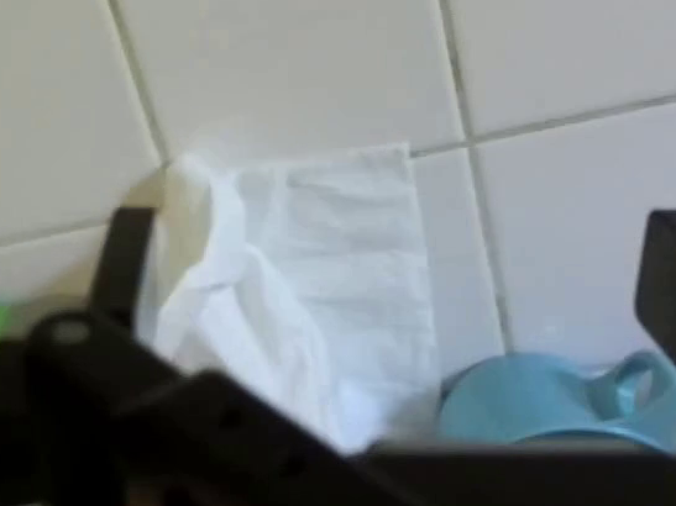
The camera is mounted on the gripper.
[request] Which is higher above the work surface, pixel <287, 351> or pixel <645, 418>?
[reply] Pixel <645, 418> is higher.
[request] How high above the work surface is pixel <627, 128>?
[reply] It's 0.0 centimetres up.
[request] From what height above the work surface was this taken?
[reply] The camera is at 31.1 centimetres.
